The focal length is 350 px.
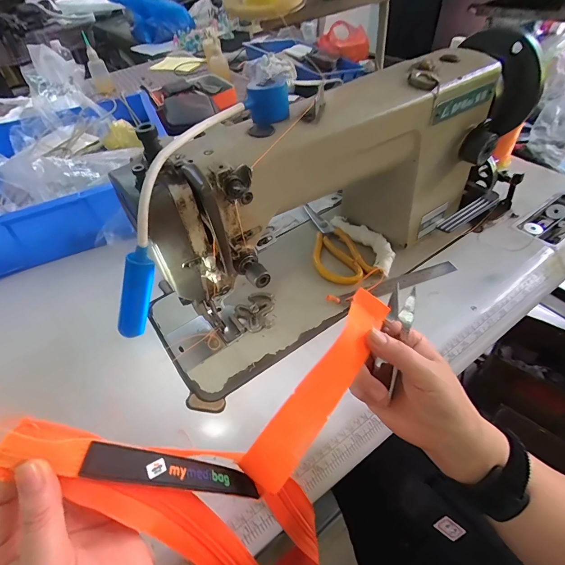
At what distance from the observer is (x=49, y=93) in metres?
1.003

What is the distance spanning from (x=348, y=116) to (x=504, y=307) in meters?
0.315

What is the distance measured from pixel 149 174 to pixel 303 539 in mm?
365

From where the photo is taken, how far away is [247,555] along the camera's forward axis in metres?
0.302

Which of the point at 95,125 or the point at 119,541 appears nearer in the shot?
the point at 119,541

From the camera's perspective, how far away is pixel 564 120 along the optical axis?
68.6 cm

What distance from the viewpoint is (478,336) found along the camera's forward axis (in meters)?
0.418

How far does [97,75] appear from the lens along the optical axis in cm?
133.4

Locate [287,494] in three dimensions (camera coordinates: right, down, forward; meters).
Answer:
(0.005, 0.188, 0.308)

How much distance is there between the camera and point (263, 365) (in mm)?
398

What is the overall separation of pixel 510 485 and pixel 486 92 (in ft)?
1.382

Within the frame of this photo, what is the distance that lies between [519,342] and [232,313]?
59.13 inches

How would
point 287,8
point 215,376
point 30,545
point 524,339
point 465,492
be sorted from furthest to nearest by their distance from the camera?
point 524,339
point 287,8
point 215,376
point 465,492
point 30,545

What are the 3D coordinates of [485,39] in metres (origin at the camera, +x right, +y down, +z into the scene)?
(0.301, -0.360, 0.513)

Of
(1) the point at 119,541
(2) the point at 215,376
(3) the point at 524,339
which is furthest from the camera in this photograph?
(3) the point at 524,339

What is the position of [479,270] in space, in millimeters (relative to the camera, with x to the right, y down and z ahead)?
(264, -17, 464)

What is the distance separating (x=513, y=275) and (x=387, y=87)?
0.294m

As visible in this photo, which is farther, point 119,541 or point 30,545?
point 119,541

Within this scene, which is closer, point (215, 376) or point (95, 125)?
point (215, 376)

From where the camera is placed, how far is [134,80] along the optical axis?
1469 millimetres

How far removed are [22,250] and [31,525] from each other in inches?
18.88

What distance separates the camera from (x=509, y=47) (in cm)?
46.6

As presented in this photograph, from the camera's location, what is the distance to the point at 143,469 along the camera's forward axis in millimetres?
207
